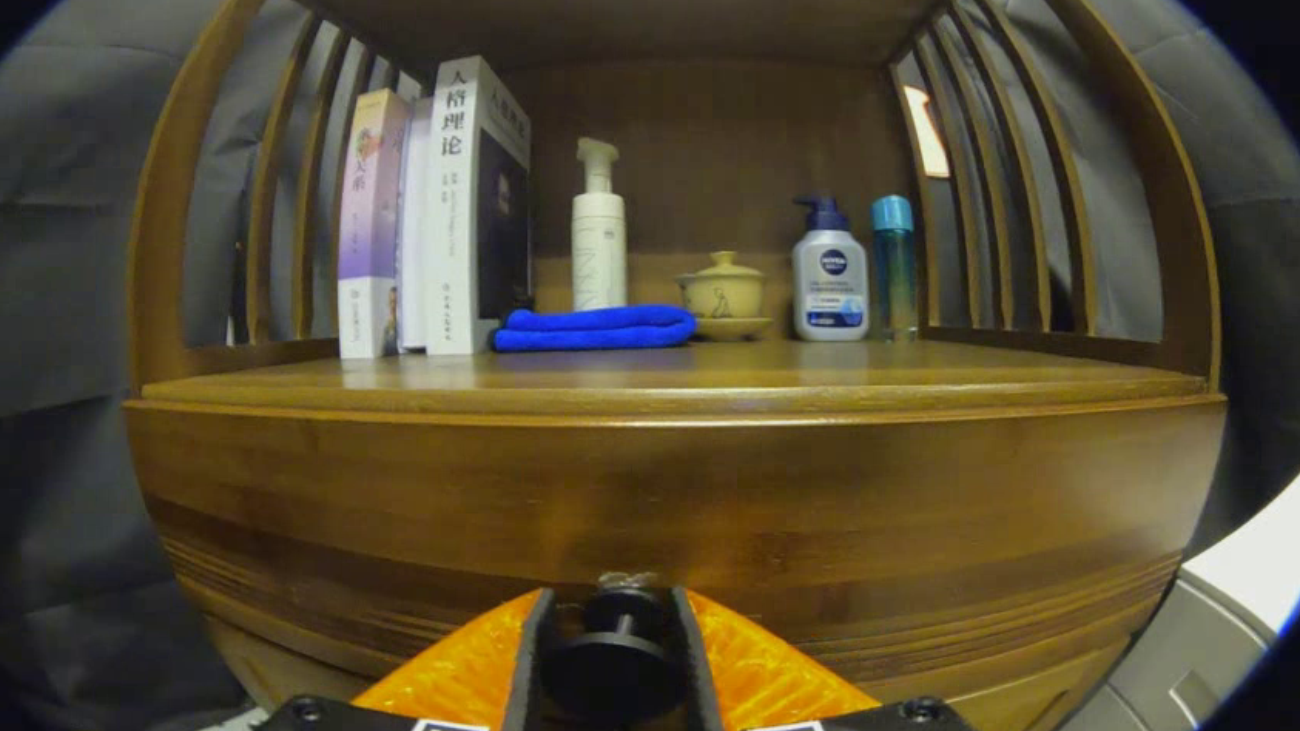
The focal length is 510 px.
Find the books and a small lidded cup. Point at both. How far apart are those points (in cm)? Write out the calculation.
Books: at (435, 215), depth ≈ 31.0 cm
Small lidded cup: at (722, 292), depth ≈ 38.5 cm
Difference across the image ≈ 21.3 cm
Depth difference = 38.5 - 31.0 = 7.5 cm
Total distance = sqrt(difference across the image^2 + depth difference^2) = sqrt(21.3^2 + 7.5^2) = 22.6 cm
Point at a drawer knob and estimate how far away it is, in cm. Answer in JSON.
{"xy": [614, 662], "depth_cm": 11.4}
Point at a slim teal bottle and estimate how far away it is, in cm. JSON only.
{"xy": [893, 267], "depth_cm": 36.5}
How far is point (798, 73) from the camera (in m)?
0.418
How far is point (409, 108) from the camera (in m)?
0.309
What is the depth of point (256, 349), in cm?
27.4
